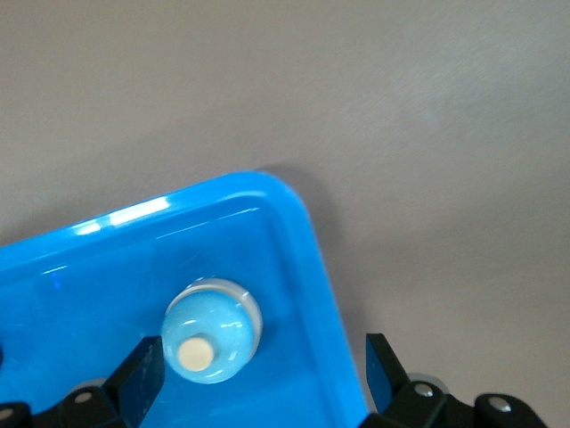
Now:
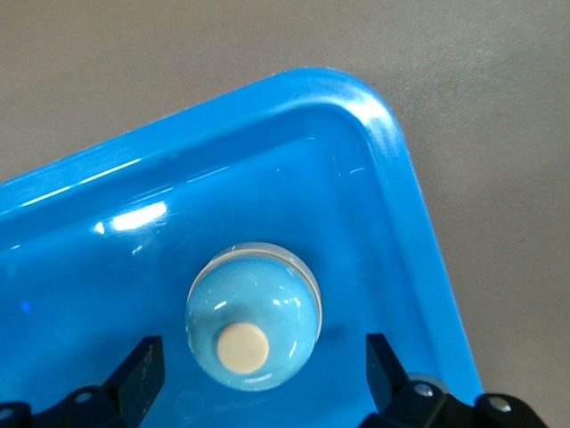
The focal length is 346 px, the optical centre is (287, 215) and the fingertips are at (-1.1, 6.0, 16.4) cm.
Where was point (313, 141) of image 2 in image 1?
[255, 212]
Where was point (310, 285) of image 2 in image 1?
[249, 309]
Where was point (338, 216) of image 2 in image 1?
[273, 261]
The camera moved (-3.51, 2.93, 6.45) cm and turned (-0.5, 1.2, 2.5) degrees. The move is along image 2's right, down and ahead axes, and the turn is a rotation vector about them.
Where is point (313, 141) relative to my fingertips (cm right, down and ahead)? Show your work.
In image 1: (255, 212)
Lens distortion: small
Without the rotation = (255, 212) rotated by (0.5, -1.2, -2.5) degrees = (248, 211)
Parallax in y = 211 - 141 = 70 px
Pixels from centre = 211 - 215 = -4 px
Depth = (focal length * move down - pixels from centre * move ahead) / parallax = (346 * 2.93 - (-4) * 6.45) / 70 = (1013.78 - (-25.8)) / 70 = 1039.58 / 70 = 14.9 cm
Right of the camera = (x - centre x) * depth / focal length = (313 - 287) * 14.9 / 346 = 1.1 cm
Down from the camera = (y - centre y) * depth / focal length = (141 - 215) * 14.9 / 346 = -3.2 cm
Offset = (right, down, depth) - fingertips = (1.1, -3.2, 14.9) - (-1.1, 6.0, 16.4) = (2.2, -9.2, -1.5) cm
Between the fingers? no
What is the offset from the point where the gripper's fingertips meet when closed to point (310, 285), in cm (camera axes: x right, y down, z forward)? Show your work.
In image 1: (249, 309)
Lens distortion: small
Without the rotation = (249, 309) rotated by (0.5, -1.2, -2.5) degrees = (246, 308)
Parallax in x = 246 - 310 = -64 px
Pixels from centre = 246 - 287 = -41 px
Depth = (focal length * move right - pixels from centre * move ahead) / parallax = (346 * (-3.51) - (-41) * 6.45) / (-64) = (-1214.46 - (-264.45)) / (-64) = -950.01 / (-64) = 14.8 cm
Right of the camera = (x - centre x) * depth / focal length = (310 - 287) * 14.8 / 346 = 1.0 cm
Down from the camera = (y - centre y) * depth / focal length = (285 - 215) * 14.8 / 346 = 3.0 cm
Offset = (right, down, depth) - fingertips = (1.0, 3.0, 14.8) - (-1.1, 6.0, 16.4) = (2.1, -3.0, -1.6) cm
Between the fingers? no
